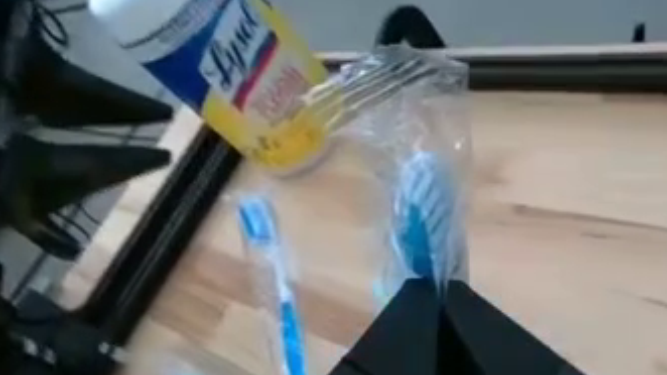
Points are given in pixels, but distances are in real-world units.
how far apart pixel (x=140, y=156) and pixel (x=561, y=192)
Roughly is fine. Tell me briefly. As the crow flies, pixel (x=140, y=156) to pixel (x=561, y=192) is 26 cm.
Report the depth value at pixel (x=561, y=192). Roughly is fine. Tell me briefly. Judging by eye, pixel (x=561, y=192) is 42 cm from the camera.
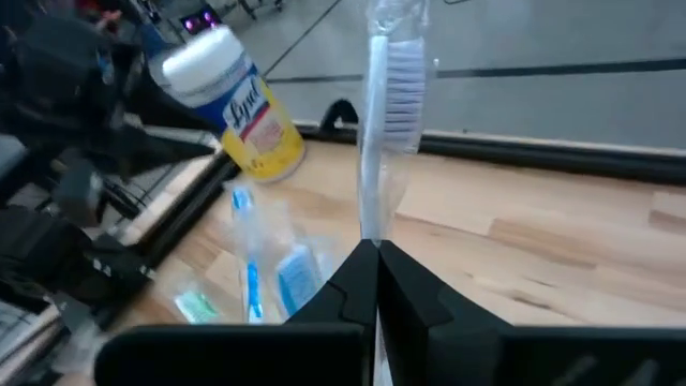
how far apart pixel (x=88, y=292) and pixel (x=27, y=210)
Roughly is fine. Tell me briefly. As the crow flies, pixel (x=88, y=292) to pixel (x=27, y=210) is 13 cm.
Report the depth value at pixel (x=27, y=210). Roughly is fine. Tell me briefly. Judging by eye, pixel (x=27, y=210) is 43 cm from the camera.
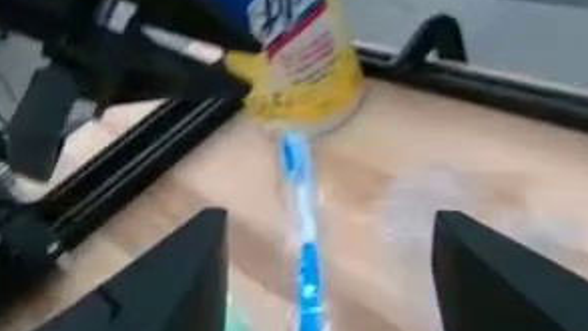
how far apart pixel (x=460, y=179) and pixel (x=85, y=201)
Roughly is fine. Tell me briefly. As the crow flies, pixel (x=460, y=179) to pixel (x=85, y=201) is 33 cm.
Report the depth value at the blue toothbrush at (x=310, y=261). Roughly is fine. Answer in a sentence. Judging by eye, the blue toothbrush at (x=310, y=261) is 31 cm from the camera.
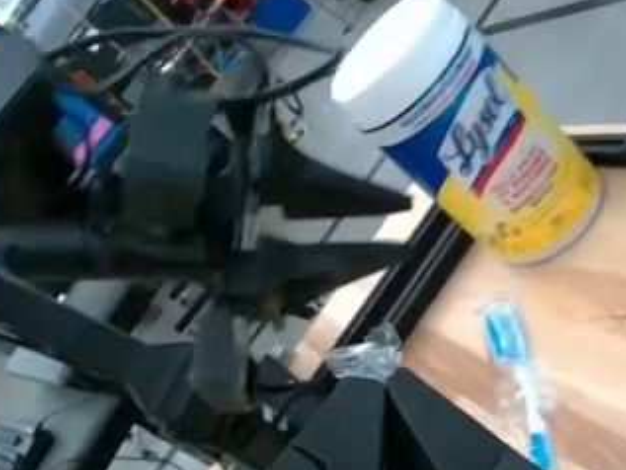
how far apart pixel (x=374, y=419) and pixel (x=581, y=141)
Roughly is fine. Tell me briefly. As the crow flies, pixel (x=374, y=419) to pixel (x=581, y=141) is 53 cm.
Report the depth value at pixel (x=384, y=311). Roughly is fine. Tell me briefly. Judging by eye, pixel (x=384, y=311) is 64 cm from the camera.
